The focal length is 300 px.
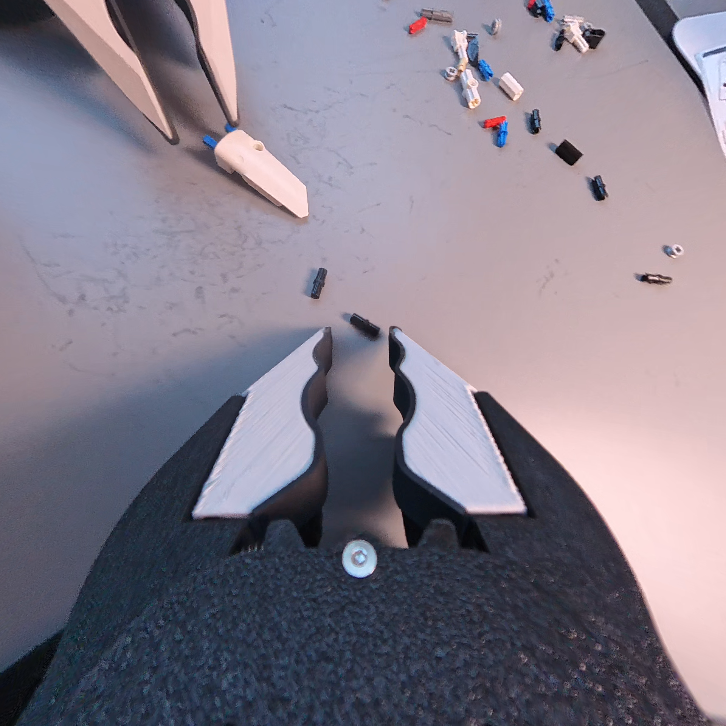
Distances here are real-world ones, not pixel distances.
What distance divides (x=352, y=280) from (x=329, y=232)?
31 mm

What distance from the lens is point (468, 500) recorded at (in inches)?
2.55

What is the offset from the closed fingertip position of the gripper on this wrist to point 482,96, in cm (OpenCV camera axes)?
(8.2, -16.8, 5.6)

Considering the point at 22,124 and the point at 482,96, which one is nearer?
the point at 22,124

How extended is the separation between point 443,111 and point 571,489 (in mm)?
235

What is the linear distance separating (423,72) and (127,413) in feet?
0.896

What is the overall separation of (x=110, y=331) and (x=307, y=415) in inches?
4.74

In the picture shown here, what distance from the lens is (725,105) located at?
0.229 metres

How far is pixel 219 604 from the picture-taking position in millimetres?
46

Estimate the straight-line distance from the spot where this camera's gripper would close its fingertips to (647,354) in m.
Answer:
0.166

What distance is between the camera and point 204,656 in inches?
1.63

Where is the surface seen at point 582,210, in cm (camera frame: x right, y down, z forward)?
(14.1, -9.8, 19.5)

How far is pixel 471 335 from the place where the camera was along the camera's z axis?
0.165 meters

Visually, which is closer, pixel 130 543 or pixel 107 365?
pixel 130 543

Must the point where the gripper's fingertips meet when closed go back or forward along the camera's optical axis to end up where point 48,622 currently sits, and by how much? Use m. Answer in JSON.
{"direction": "back", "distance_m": 0.038}

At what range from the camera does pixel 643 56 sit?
0.787 feet

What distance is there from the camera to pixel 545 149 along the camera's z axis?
20.4cm

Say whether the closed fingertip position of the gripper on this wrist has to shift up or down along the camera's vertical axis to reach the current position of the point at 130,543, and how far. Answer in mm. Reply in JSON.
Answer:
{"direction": "down", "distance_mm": 48}

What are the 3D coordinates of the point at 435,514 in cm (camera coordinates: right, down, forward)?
(1.6, 3.4, 6.8)

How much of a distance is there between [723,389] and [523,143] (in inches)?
7.59

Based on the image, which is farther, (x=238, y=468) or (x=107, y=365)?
(x=107, y=365)

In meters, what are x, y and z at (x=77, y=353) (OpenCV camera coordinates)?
(-0.130, -0.004, 0.139)

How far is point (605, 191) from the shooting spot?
0.195 meters

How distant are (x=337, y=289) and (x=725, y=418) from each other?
22.9cm

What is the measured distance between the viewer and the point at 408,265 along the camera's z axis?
0.561ft

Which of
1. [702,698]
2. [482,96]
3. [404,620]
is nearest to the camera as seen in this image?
[404,620]

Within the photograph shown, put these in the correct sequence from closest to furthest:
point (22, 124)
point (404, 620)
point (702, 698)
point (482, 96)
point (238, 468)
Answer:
point (404, 620) < point (238, 468) < point (702, 698) < point (22, 124) < point (482, 96)
